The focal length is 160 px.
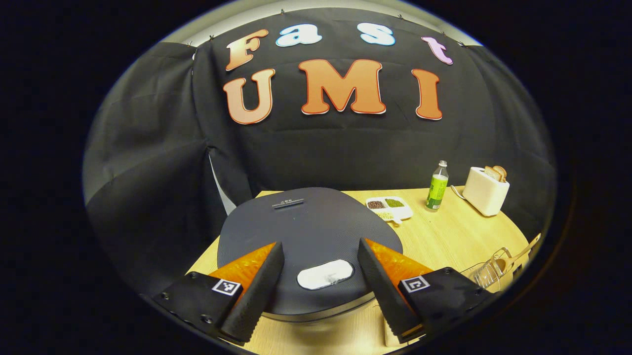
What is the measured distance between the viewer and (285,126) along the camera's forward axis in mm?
662

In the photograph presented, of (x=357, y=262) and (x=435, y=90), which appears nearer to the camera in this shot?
(x=357, y=262)

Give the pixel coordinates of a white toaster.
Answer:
(486, 190)

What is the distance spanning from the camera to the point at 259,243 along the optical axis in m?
0.157

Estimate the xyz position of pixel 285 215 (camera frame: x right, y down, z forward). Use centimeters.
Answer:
(-4.4, 5.7, 20.9)

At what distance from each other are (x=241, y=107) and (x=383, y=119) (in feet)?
2.176

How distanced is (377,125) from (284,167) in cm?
48.5

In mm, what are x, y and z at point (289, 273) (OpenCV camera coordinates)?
(-26, 100, 120)

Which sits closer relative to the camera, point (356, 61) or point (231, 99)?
point (356, 61)

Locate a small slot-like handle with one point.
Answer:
(289, 203)

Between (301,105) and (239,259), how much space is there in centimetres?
66.9

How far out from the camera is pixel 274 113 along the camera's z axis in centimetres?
63.9

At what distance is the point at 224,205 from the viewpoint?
0.908 meters

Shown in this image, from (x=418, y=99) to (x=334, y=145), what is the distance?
0.480 metres

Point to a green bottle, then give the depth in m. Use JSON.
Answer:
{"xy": [437, 186], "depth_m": 0.432}

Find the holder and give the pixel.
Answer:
(488, 271)

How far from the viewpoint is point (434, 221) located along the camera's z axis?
1.295 feet

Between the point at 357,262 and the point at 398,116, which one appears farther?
the point at 398,116

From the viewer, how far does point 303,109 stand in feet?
2.022

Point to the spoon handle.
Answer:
[523,250]

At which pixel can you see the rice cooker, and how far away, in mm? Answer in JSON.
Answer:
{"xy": [310, 231], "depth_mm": 176}

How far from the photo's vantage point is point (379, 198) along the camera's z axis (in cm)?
59.1
